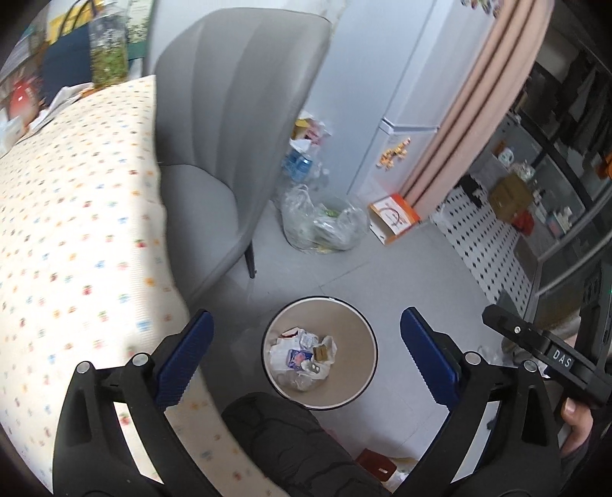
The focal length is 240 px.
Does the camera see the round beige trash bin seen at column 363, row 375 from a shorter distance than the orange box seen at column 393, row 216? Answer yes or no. yes
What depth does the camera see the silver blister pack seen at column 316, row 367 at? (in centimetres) 59.7 cm
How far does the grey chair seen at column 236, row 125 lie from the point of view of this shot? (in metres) 0.456 m
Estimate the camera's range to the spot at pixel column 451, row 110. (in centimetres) 81.9 cm
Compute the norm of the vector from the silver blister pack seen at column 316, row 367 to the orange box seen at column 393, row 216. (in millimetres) 857 mm
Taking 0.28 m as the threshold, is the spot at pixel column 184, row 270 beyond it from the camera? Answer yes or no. yes
